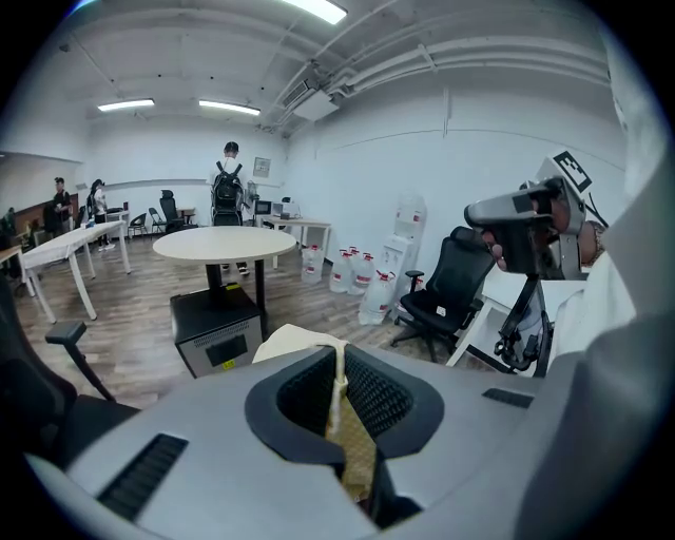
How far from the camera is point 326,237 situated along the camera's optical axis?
3.178 meters

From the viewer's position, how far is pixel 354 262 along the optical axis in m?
2.241

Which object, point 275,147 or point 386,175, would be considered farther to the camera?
point 275,147

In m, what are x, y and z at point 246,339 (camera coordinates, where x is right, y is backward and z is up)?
(-0.522, -0.798, -0.422)

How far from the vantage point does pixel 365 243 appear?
252.7 centimetres

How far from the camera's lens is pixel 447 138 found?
133.1 centimetres

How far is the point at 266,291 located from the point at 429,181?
2.476m

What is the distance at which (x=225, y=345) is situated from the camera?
69.9 cm

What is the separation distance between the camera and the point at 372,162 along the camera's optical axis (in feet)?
7.297

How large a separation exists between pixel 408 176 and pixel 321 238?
2242 millimetres

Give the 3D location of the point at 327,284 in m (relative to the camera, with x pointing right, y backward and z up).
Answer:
(-0.146, -2.464, -0.284)

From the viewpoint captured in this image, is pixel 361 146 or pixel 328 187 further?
pixel 328 187

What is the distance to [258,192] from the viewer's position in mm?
4887

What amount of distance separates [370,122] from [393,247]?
7.410ft

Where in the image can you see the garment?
(295, 339)

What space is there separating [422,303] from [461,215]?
1041mm

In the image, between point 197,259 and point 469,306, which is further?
point 469,306

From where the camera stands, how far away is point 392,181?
2015mm
